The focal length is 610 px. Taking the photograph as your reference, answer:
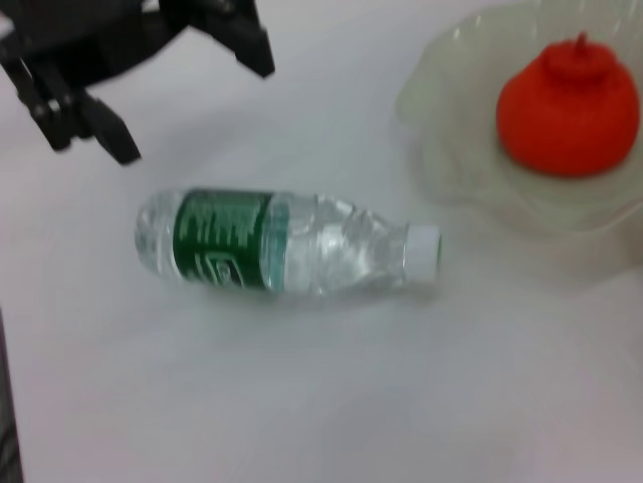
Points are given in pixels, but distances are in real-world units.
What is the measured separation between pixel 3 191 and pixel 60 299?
0.141 m

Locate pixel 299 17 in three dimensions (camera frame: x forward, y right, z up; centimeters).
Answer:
(58.5, -2.7, 21.5)

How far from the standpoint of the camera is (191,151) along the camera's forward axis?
479 millimetres

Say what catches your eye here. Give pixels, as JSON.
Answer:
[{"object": "clear plastic bottle", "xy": [286, 245]}]

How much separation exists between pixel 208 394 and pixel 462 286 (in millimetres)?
156

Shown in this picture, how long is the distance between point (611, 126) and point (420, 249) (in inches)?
5.88

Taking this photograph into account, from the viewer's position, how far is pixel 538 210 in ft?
1.250

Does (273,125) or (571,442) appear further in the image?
(273,125)

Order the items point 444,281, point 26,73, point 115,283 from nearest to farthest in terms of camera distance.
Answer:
point 26,73, point 444,281, point 115,283

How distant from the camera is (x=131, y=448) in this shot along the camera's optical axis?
1.059 feet

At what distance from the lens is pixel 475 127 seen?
428mm

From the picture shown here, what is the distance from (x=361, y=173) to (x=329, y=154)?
0.034 m

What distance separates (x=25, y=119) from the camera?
54.5 cm

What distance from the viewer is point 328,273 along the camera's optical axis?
13.22 inches

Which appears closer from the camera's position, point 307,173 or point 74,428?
point 74,428

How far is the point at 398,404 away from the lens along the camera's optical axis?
1.030 ft

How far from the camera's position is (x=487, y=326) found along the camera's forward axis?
1.099 ft

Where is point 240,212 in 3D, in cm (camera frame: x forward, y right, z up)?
(34.1, -4.9, 1.7)
